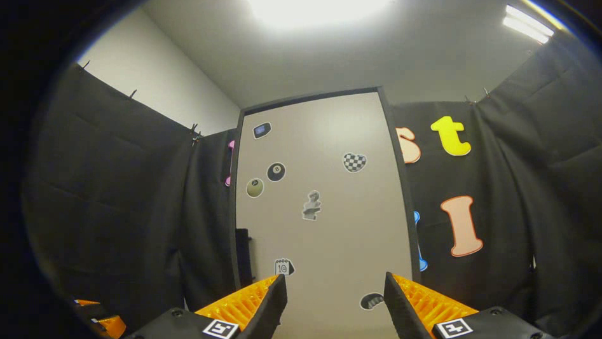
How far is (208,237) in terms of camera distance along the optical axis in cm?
93.7

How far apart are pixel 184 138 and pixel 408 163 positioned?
137.8cm

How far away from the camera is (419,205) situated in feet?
2.758

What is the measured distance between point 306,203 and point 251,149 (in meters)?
0.207

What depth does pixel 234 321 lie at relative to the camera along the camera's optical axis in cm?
7.2

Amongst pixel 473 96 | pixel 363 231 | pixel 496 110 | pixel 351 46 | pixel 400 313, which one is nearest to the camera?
pixel 400 313

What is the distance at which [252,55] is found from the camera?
1.895 meters

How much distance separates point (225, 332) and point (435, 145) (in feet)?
3.688

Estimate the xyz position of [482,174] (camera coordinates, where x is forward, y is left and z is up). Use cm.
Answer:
(66.9, -83.8, 0.4)

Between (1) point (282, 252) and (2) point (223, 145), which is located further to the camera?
(2) point (223, 145)

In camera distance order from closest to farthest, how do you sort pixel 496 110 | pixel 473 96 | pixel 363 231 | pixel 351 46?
pixel 363 231 < pixel 496 110 < pixel 473 96 < pixel 351 46

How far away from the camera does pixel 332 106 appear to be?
18.00 inches

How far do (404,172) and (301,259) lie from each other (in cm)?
27.4

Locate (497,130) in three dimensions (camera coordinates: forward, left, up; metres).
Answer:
(0.638, -0.947, 0.272)

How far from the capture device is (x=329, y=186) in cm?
38.6

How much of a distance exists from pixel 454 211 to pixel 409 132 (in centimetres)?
53.3

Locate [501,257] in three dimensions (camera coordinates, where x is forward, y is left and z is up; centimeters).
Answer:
(45.7, -83.1, -39.8)

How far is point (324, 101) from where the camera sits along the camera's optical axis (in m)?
0.472

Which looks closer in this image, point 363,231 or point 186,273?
point 363,231

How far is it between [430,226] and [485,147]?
54.5 cm

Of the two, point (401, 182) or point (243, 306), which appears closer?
point (243, 306)

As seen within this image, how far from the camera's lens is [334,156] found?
40.6 centimetres

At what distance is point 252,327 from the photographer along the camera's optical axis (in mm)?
69
